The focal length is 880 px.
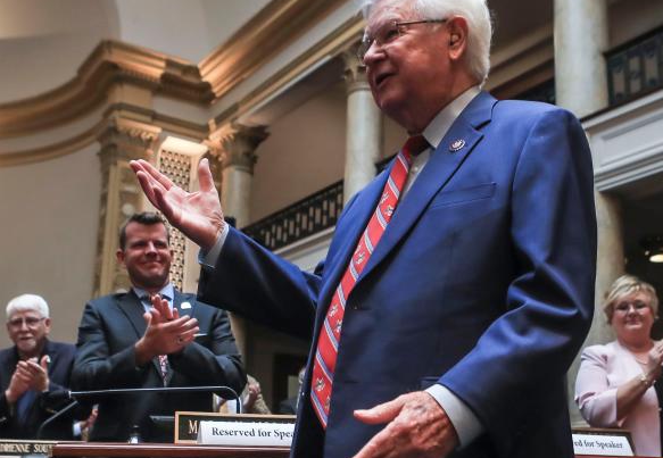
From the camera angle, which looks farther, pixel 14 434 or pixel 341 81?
pixel 341 81

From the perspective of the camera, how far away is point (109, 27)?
1234 centimetres

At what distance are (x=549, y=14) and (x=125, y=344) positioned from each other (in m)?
9.00

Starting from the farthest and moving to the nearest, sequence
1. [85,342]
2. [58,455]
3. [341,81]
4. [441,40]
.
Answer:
[341,81] > [85,342] > [58,455] > [441,40]

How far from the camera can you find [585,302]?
1082mm

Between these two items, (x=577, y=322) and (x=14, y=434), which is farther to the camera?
(x=14, y=434)

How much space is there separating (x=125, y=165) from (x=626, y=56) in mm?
6760

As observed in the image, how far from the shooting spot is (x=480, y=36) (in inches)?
54.6

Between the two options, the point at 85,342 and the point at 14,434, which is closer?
the point at 85,342

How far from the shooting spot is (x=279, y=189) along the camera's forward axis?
536 inches

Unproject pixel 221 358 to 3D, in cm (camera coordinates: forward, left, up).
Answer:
(250, 32, -37)

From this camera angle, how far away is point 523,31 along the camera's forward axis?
10.8 meters

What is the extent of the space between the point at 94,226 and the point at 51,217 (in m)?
1.06

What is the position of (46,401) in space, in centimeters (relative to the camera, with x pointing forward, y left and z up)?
(292, 95, -58)

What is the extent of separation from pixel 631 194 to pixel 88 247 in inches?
295

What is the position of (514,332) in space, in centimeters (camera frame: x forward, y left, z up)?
(103, -22, -12)

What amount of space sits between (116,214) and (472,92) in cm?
1033

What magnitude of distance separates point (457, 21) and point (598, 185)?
578 cm

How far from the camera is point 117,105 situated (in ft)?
37.9

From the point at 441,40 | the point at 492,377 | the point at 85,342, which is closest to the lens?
the point at 492,377

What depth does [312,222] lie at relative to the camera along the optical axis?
11.0 meters

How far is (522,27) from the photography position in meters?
10.8

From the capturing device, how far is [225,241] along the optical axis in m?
1.44
